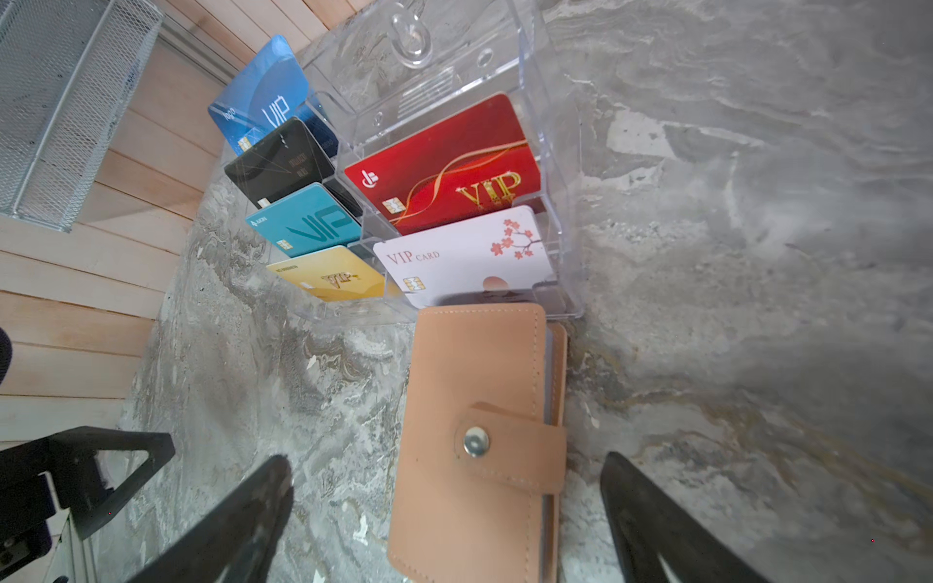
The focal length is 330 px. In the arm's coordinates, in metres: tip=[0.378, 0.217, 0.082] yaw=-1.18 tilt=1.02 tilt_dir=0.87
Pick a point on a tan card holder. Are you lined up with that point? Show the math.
Tan card holder: pixel (474, 508)
Spot straight below the gripper: (530, 456)
Gap right in the picture ≈ -0.008 m
Gap up in the picture ≈ -0.014 m
Picture right, in the arm's axes = (cos(yaw), sin(yaw)) = (cos(-1.18), sin(-1.18)) = (0.381, -0.925)
Picture up, in the arm's axes = (-sin(yaw), cos(yaw)) = (0.925, 0.381)
Move = gap right * picture right + gap up * picture up = -0.008 * (0.381, -0.925) + (-0.014) * (0.925, 0.381) = (-0.016, 0.002) m
Target = tip + move = (0.378, 0.217) + (-0.016, 0.002) = (0.362, 0.219) m
Length of the move = sqrt((-0.016)^2 + 0.002^2) = 0.016 m
Lined up (within 0.02 m)? 0.016 < 0.02, so yes
